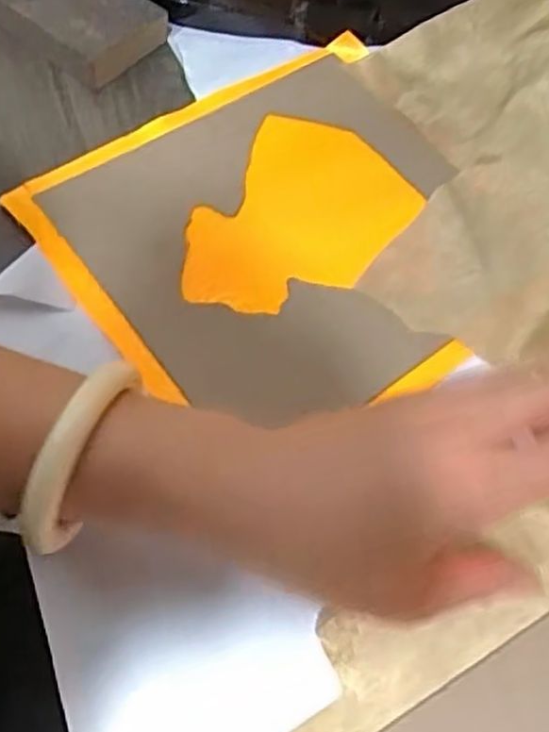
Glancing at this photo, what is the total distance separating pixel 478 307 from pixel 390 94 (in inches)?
6.54

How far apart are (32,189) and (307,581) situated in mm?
267

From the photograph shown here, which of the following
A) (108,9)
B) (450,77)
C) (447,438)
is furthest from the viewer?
(450,77)

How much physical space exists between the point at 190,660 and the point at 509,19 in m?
0.464

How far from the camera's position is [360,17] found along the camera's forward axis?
19.50 inches

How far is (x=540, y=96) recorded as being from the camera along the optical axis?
474 millimetres

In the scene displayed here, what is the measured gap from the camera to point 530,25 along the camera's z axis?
20.83 inches

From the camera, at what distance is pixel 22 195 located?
40.9 centimetres

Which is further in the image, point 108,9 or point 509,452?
point 108,9

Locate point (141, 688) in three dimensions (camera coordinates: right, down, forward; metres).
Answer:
(-0.055, 0.127, 0.317)

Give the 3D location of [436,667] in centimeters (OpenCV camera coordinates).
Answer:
(6.6, 12.4, 34.1)

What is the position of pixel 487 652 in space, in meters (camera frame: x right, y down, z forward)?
(0.089, 0.119, 0.348)

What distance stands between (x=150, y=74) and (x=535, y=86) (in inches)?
9.74

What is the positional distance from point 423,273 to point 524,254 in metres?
0.068

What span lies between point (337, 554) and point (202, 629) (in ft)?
0.295

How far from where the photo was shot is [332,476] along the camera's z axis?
10.84 inches

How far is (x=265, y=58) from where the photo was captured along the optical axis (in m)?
0.490

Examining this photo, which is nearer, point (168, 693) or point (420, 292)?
point (168, 693)

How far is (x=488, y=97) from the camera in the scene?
0.503 metres

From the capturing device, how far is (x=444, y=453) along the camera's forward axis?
274mm

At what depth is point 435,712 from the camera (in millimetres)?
335

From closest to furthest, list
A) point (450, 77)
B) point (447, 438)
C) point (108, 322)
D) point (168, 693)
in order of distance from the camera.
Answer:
point (447, 438), point (168, 693), point (108, 322), point (450, 77)

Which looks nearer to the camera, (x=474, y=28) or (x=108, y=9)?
(x=108, y=9)
